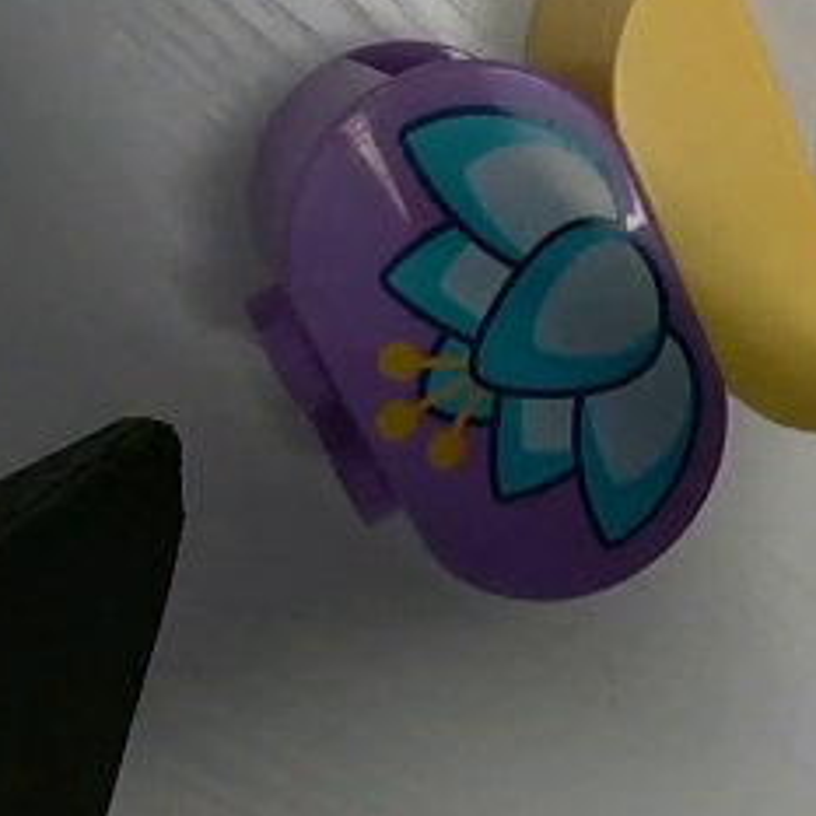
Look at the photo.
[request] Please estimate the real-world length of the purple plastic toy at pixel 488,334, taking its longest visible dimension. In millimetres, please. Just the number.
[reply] 66
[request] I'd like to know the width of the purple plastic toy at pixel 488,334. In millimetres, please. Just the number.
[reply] 43
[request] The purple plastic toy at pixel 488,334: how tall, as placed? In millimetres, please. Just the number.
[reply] 33
